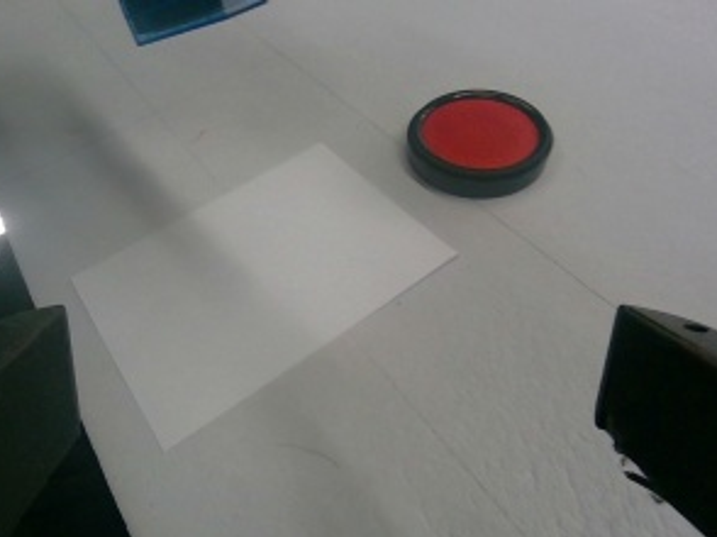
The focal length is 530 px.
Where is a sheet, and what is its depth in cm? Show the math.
Location: (259, 281)
Edges: (118, 364), (390, 201)
Span in pixels = sqrt((390 - 118)^2 + (364 - 201)^2) = 317 px
Real span ≈ 14.6 cm
Distance = focal length * real span / span in pixels = 530 * 14.6 / 317 = 24.4 cm
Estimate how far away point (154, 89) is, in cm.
33.8
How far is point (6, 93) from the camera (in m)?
0.355
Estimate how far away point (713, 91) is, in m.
0.275
